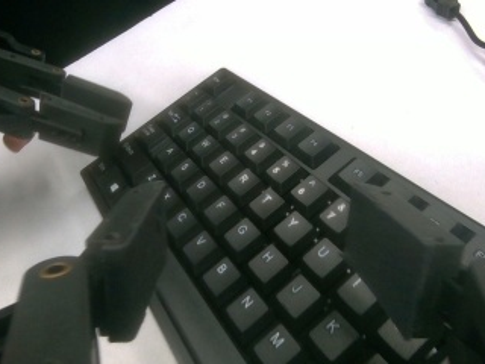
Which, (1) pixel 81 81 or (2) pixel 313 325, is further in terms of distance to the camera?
(1) pixel 81 81

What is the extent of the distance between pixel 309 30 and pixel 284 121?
0.13 m

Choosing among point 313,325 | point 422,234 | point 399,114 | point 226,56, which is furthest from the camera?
point 226,56

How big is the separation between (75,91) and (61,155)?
0.08 m

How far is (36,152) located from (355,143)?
0.816ft

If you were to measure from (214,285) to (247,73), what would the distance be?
18.0 centimetres

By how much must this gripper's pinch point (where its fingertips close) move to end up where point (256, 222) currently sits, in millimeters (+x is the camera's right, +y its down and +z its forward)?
(3, 13, 46)

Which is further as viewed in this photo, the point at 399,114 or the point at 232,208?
the point at 399,114

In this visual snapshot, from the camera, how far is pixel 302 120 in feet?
0.62

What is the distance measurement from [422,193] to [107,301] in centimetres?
13.2

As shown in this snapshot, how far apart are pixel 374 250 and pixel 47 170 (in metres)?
0.25

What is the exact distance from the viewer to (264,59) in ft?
0.88

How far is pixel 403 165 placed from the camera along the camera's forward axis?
0.18 meters

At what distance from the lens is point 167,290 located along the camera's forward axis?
0.489 ft

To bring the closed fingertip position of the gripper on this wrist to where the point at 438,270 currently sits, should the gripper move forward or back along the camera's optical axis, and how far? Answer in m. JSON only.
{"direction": "back", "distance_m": 0.045}

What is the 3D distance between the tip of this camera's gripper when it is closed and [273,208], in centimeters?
4.6

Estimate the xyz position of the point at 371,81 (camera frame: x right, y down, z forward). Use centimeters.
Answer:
(8.7, -6.8, 22.5)

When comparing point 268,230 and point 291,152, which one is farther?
point 291,152

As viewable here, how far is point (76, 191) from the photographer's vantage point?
0.749 ft

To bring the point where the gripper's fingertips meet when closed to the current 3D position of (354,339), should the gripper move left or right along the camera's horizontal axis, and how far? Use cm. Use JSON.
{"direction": "right", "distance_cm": 3.6}

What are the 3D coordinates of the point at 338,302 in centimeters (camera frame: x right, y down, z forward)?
(3.7, 4.7, 12.9)

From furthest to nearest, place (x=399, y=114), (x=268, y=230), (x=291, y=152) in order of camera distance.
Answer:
1. (x=399, y=114)
2. (x=291, y=152)
3. (x=268, y=230)

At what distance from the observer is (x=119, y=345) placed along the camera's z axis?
0.16 metres

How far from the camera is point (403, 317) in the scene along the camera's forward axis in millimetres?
75

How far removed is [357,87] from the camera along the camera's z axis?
0.739 ft

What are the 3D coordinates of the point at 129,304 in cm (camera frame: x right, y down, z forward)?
(-2.4, 2.5, 6.7)

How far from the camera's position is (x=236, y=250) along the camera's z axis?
0.15 metres
